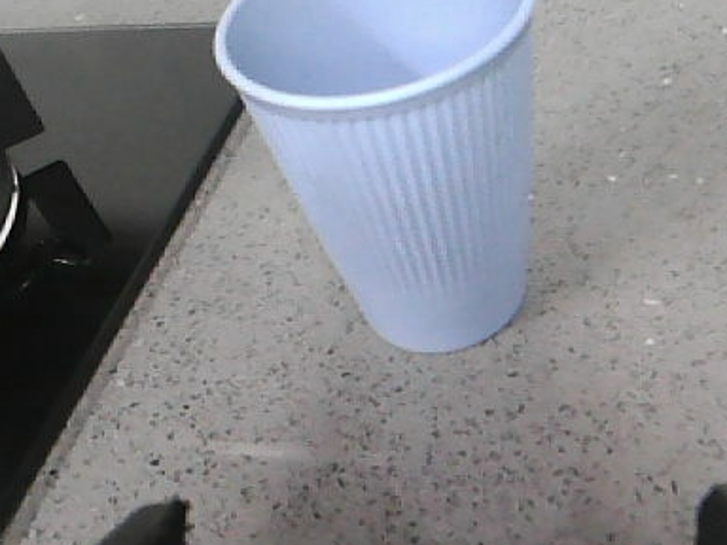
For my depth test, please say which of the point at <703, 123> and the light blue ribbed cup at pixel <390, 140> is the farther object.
the point at <703, 123>

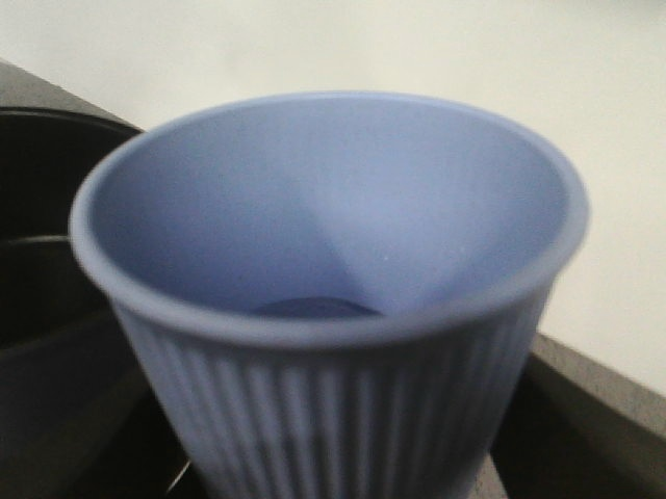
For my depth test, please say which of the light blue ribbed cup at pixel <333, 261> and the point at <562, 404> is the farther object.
the light blue ribbed cup at pixel <333, 261>

